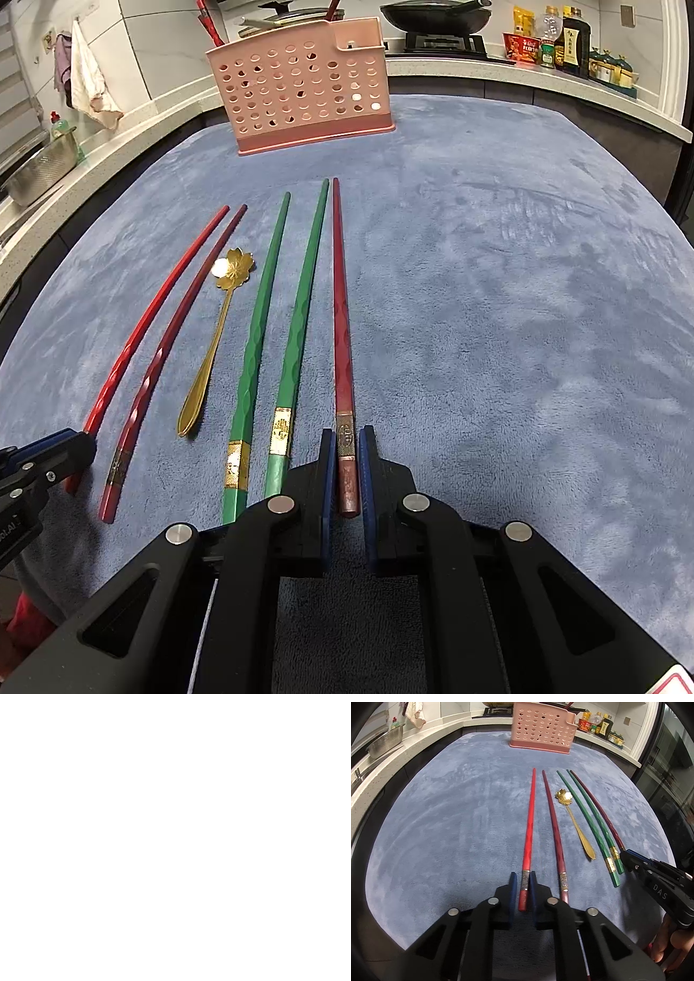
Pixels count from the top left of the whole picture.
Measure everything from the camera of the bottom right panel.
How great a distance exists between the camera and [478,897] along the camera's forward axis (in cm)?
11.1

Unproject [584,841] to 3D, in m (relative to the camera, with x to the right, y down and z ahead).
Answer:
(0.079, 0.000, 0.155)

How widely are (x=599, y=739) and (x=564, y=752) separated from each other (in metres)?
0.566

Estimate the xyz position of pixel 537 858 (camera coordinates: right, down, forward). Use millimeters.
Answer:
(16, 18, 138)

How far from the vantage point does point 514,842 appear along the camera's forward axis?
0.145 meters

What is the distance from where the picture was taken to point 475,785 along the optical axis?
0.190 meters

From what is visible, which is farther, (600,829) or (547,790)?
(547,790)

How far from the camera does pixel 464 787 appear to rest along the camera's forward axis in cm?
18.6

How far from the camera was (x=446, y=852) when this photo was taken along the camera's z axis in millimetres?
129

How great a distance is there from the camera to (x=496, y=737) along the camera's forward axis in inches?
13.93

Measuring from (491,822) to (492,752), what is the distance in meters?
0.229

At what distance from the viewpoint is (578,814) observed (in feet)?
0.598

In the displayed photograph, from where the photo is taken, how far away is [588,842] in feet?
0.505

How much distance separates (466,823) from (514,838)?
6.2 centimetres

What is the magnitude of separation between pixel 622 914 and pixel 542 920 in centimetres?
12.7

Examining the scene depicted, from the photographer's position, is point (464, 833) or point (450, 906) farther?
point (464, 833)

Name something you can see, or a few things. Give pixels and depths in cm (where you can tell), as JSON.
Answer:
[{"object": "bright red chopstick", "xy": [530, 822], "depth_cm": 16.1}, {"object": "dark red chopstick", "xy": [553, 828], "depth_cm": 15.9}, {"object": "metal colander", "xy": [385, 742]}, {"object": "gold flower spoon", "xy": [574, 822], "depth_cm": 17.2}]
